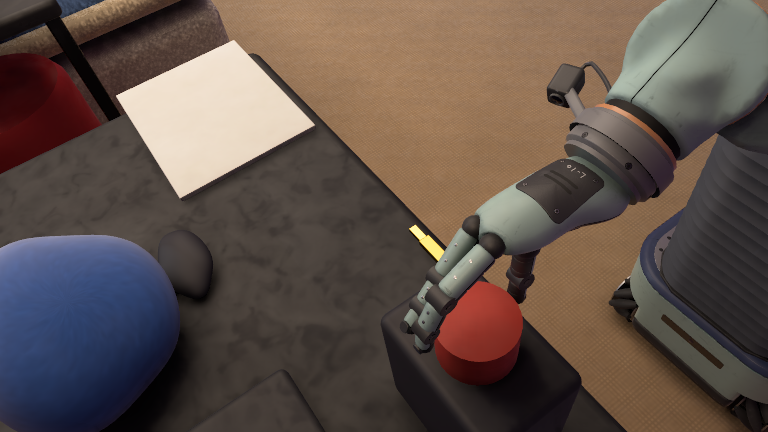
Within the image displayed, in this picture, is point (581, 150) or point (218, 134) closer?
point (581, 150)

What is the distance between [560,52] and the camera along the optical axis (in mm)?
2002

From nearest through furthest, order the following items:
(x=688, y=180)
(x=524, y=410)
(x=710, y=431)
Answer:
(x=524, y=410) < (x=710, y=431) < (x=688, y=180)

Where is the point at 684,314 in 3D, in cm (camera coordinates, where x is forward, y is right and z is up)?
(113.1, 58.9, -19.3)

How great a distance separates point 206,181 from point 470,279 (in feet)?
1.652

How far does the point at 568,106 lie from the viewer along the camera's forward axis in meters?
0.406

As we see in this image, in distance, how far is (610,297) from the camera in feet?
4.641

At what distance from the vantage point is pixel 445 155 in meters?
1.764

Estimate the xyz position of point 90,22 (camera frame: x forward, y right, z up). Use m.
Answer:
(1.233, -0.627, 0.414)

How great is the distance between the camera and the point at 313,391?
55.7 centimetres

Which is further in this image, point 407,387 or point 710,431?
point 710,431

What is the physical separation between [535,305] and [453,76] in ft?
2.982

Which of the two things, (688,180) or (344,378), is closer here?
(344,378)

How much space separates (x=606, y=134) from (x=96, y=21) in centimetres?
123.9

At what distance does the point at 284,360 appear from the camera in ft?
1.902

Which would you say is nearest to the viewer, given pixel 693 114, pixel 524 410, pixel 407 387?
pixel 693 114

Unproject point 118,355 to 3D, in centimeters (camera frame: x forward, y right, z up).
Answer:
(51.6, -23.7, -12.5)

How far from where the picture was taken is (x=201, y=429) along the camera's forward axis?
525mm

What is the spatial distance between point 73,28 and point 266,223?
845 millimetres

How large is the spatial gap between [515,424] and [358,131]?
1.553 m

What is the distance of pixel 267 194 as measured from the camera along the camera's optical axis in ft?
2.360

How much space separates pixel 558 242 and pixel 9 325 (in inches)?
51.15

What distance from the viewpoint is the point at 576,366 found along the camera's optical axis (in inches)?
51.92
